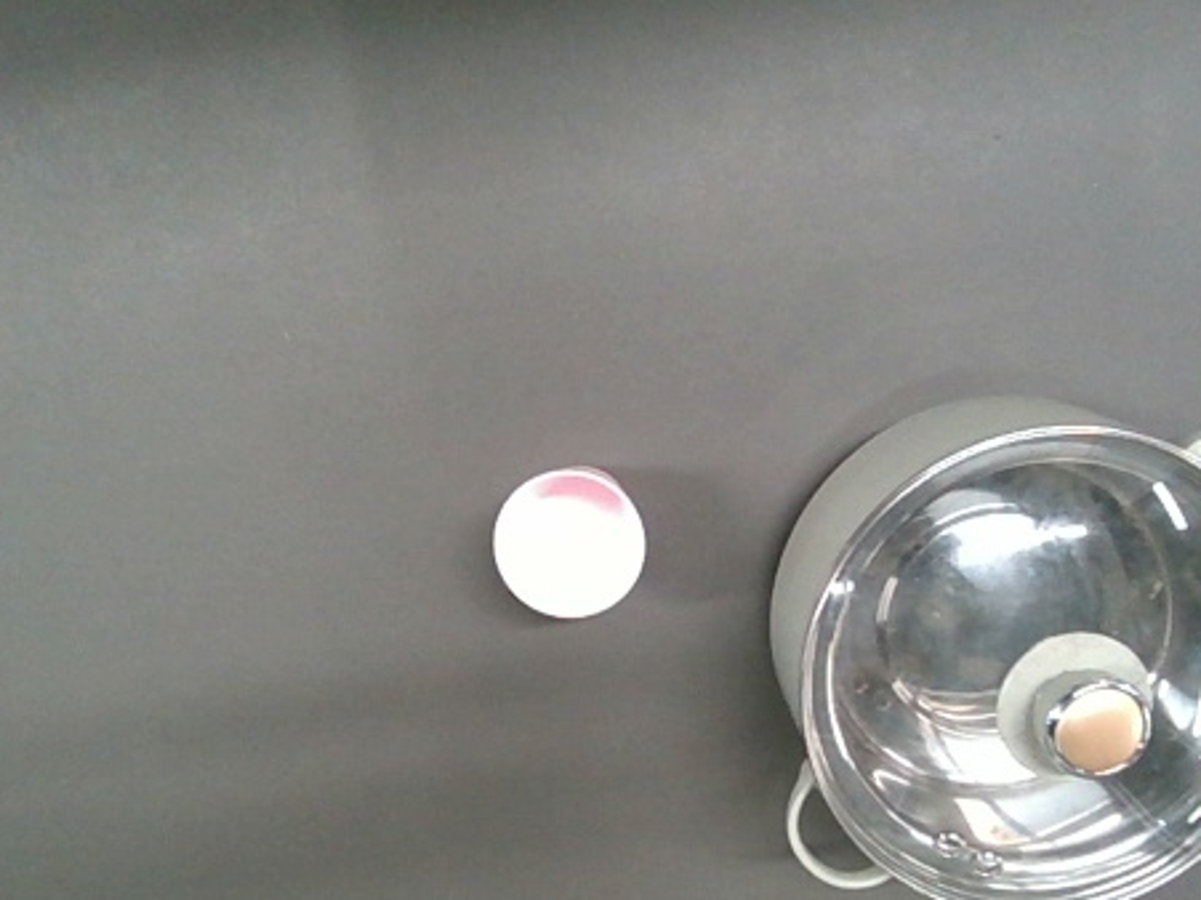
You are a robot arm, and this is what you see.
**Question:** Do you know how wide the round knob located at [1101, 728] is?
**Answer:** About 4.3 centimeters, judging by the image.

